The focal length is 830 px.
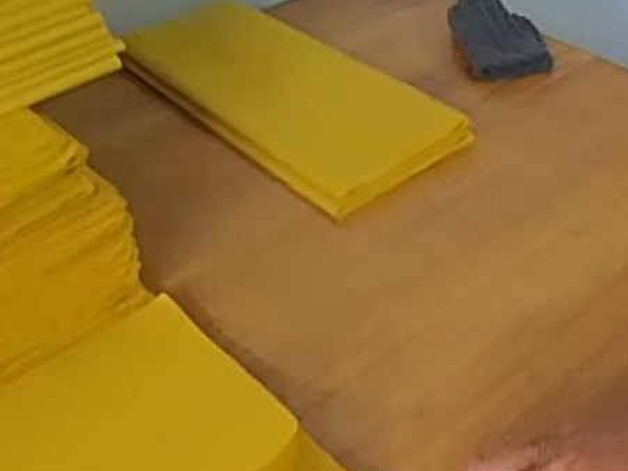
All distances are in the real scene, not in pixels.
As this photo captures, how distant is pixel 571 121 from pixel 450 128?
0.09m

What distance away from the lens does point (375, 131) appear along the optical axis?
59.0 centimetres

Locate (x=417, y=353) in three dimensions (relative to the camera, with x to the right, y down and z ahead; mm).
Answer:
(57, 64, 447)

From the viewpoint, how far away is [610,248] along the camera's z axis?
0.48m

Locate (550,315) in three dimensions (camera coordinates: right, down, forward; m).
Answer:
(0.133, 0.045, 0.450)

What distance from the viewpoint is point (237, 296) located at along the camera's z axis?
1.688 ft

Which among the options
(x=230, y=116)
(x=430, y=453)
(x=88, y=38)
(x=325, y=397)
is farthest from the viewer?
(x=230, y=116)

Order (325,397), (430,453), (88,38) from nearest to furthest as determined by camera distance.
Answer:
(430,453) → (325,397) → (88,38)

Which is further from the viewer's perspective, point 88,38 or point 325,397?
point 88,38

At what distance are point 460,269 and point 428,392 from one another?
0.309 feet

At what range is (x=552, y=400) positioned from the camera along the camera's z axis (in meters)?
0.40

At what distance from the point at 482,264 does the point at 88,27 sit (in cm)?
25.1

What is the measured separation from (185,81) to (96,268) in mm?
250

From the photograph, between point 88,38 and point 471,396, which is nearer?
point 471,396

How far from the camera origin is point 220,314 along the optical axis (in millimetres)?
506

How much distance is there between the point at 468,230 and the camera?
0.52m

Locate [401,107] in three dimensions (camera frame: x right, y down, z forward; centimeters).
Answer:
(6.7, -9.3, 60.6)

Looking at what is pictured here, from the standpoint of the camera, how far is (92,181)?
0.47 m

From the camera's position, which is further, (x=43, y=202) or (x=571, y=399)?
(x=43, y=202)

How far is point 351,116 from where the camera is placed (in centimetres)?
59.8

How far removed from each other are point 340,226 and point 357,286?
0.06m

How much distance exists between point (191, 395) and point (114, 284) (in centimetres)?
9.5

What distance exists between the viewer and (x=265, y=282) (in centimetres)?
52.1
